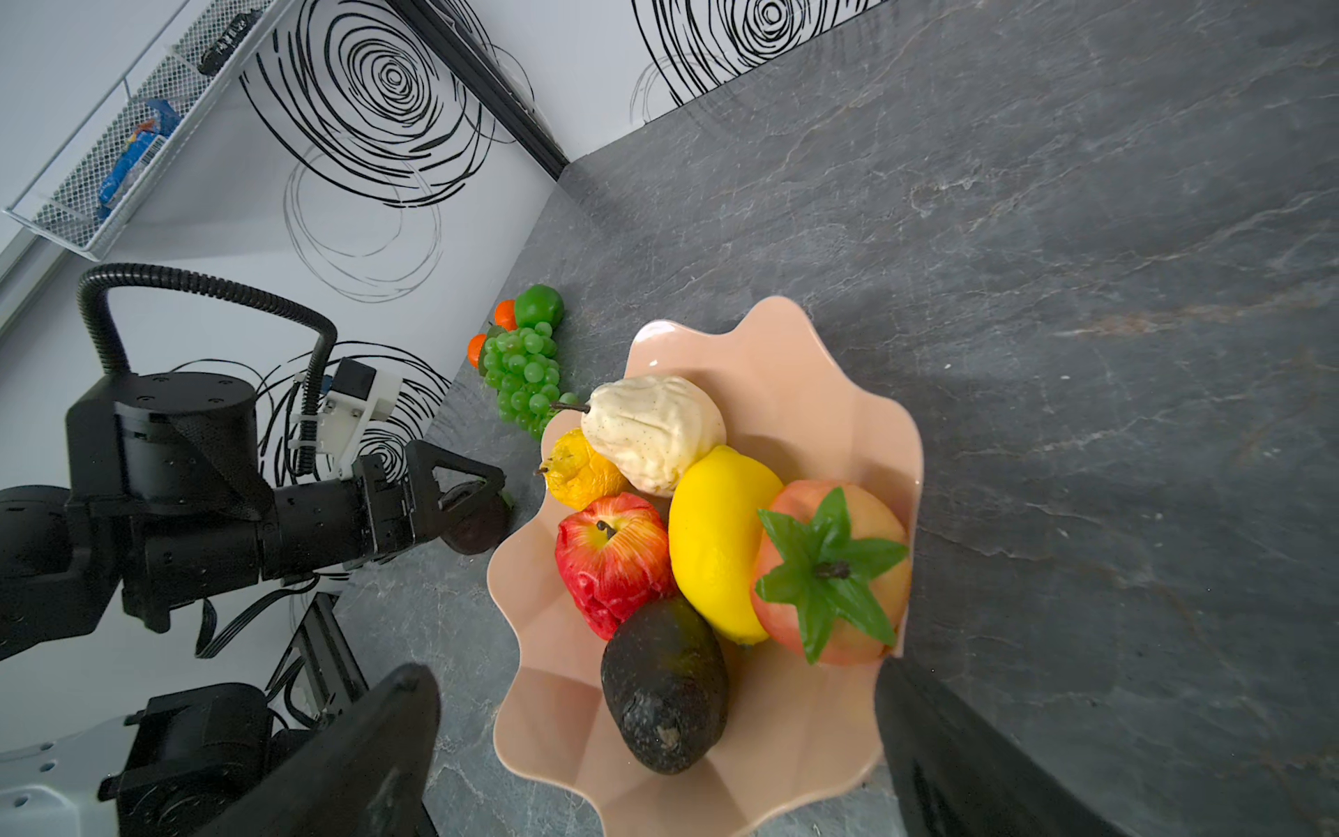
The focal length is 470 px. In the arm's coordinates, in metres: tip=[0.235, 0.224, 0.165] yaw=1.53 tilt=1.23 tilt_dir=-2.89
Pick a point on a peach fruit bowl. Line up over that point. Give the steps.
Peach fruit bowl: pixel (797, 761)
Going straight down, the gripper lands at: (833, 726)
Offset right in the picture ≈ -0.021 m
Offset up in the picture ≈ -0.008 m
Picture right, in the arm's axes = (cos(yaw), sin(yaw)) = (cos(1.53), sin(1.53)) = (0.041, 0.999)
Picture up, in the arm's axes = (-sin(yaw), cos(yaw)) = (-0.999, 0.041)
Move = offset right * picture right + offset up * picture up = -0.021 * (0.041, 0.999) + (-0.008) * (-0.999, 0.041) = (0.007, -0.021) m
Goal = tip + move = (0.235, 0.224) + (0.007, -0.021) = (0.242, 0.203) m
Length of the move = sqrt(0.007^2 + (-0.021)^2) = 0.022 m
Lined up to begin with (within 0.02 m)? 0.022 >= 0.02, so no
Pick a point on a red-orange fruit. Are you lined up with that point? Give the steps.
Red-orange fruit: pixel (834, 572)
Going straight down, the gripper lands at: (833, 726)
Offset right in the picture ≈ 0.025 m
Offset up in the picture ≈ 0.030 m
Picture right, in the arm's axes = (cos(yaw), sin(yaw)) = (cos(1.53), sin(1.53)) = (0.041, 0.999)
Picture up, in the arm's axes = (-sin(yaw), cos(yaw)) = (-0.999, 0.041)
Move = offset right * picture right + offset up * picture up = 0.025 * (0.041, 0.999) + 0.030 * (-0.999, 0.041) = (-0.029, 0.026) m
Goal = tip + move = (0.235, 0.224) + (-0.029, 0.026) = (0.206, 0.250) m
Length of the move = sqrt((-0.029)^2 + 0.026^2) = 0.039 m
Lined up (within 0.02 m)? 0.039 >= 0.02, so no
